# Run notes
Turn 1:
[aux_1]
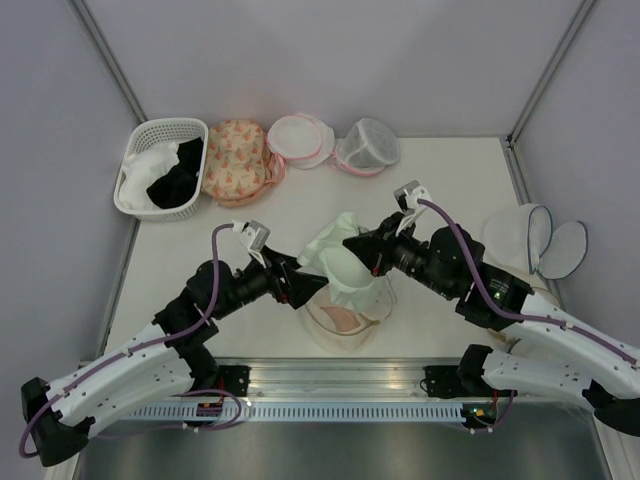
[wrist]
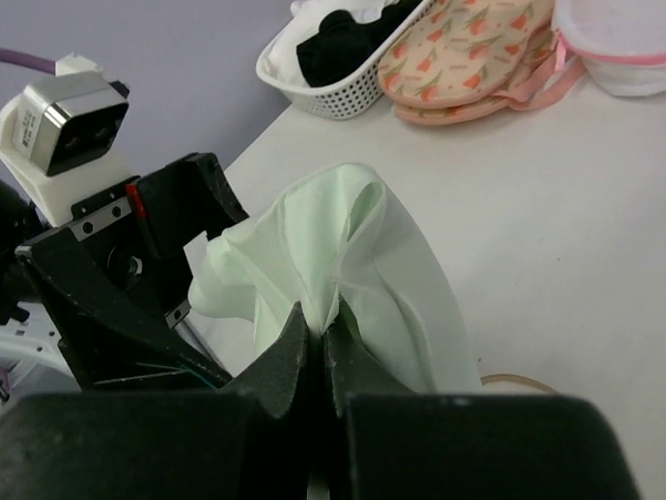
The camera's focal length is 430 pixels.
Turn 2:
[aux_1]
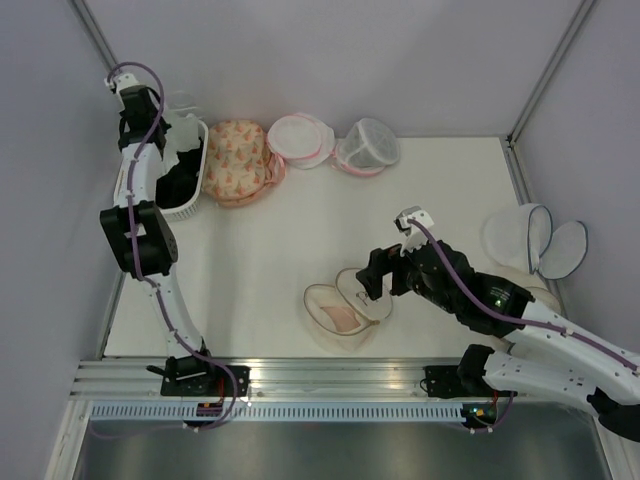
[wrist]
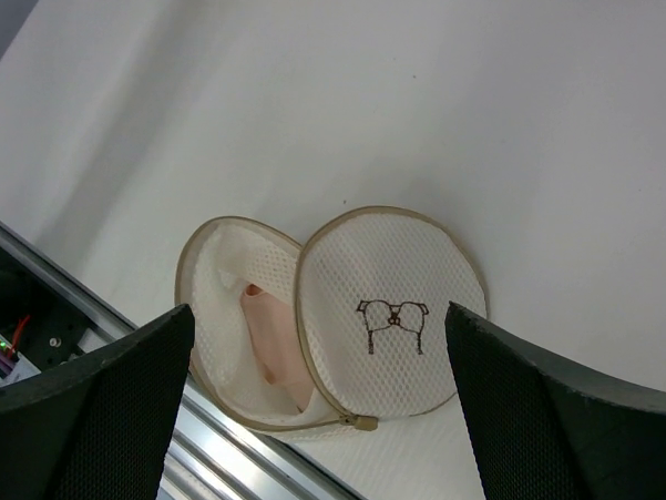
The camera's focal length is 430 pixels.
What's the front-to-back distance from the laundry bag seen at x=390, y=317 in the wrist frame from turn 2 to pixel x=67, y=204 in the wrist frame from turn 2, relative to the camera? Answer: Pixel x=67, y=204 in the wrist frame from turn 2 is more remote from the camera than the laundry bag seen at x=390, y=317 in the wrist frame from turn 2 by 0.172 metres.
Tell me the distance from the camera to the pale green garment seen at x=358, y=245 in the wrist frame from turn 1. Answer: Looking through the camera, the pale green garment seen at x=358, y=245 in the wrist frame from turn 1 is about 0.119 metres away.
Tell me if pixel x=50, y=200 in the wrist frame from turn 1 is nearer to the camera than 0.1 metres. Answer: No
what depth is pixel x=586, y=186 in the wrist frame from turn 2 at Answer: The distance from the camera to pixel x=586, y=186 in the wrist frame from turn 2 is 0.351 metres.
